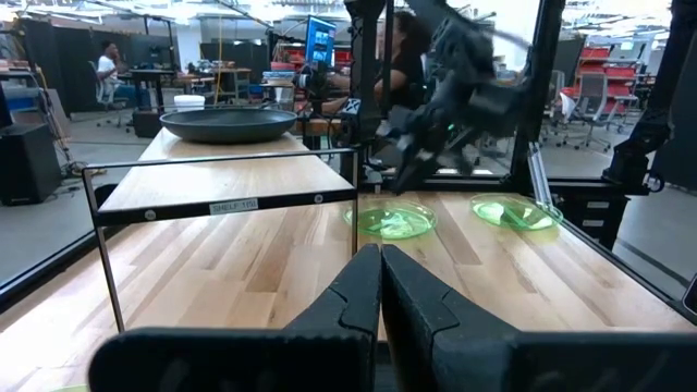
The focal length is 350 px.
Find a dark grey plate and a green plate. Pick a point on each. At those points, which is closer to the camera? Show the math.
Dark grey plate: pixel (267, 129), depth ~ 45.0 cm
Green plate: pixel (512, 211), depth ~ 64.8 cm
Depths: 45.0 < 64.8
Answer: dark grey plate
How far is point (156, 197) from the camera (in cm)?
28.1
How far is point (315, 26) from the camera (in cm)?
291.4
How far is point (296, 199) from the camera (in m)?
0.30
